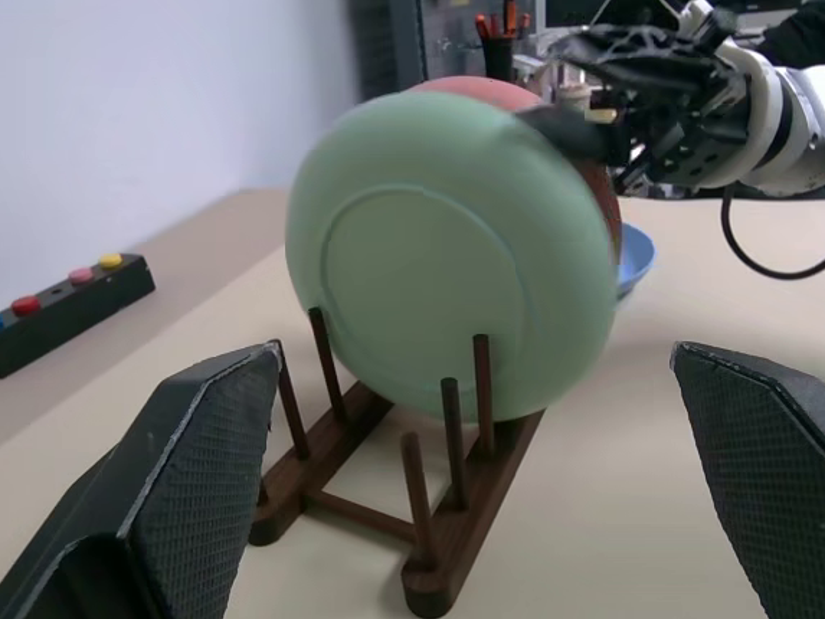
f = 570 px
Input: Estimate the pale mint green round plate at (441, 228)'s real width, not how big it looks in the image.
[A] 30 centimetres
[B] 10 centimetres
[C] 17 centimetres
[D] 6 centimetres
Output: C
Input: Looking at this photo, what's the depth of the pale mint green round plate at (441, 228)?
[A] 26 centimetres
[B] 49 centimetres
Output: A
